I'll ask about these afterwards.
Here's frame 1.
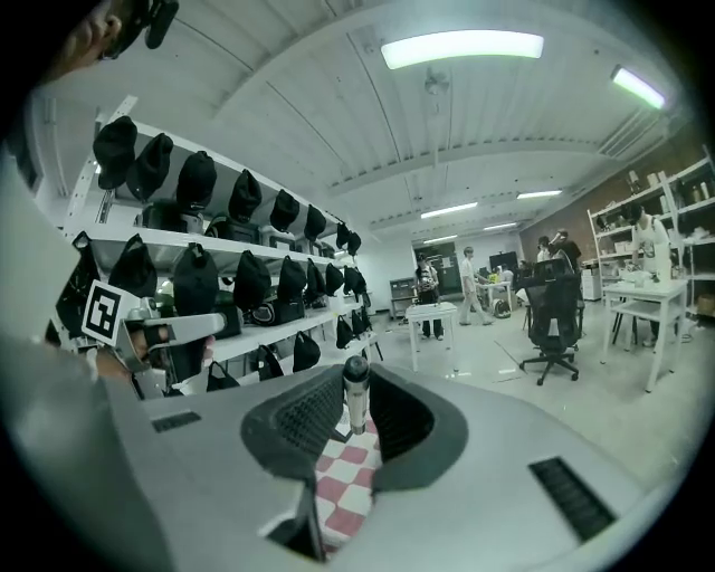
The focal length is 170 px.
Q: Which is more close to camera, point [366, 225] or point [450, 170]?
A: point [450, 170]
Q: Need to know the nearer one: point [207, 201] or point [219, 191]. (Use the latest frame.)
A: point [207, 201]
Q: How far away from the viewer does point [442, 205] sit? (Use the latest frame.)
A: ~3.68 m
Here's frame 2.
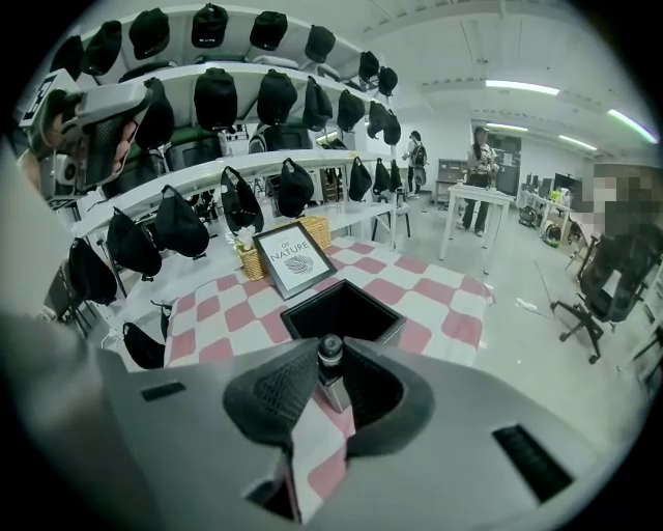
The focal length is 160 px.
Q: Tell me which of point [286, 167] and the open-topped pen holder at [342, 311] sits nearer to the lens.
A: the open-topped pen holder at [342, 311]
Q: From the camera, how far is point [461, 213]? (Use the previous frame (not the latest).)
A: ~3.94 m
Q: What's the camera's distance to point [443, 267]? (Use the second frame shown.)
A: ~1.40 m
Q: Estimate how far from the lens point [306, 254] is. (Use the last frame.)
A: ~0.41 m
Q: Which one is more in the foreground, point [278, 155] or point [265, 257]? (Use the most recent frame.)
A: point [265, 257]
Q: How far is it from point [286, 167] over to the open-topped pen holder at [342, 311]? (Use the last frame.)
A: ~0.62 m
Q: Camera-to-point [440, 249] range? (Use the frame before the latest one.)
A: ~4.57 m
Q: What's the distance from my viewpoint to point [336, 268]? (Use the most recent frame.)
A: ~0.40 m
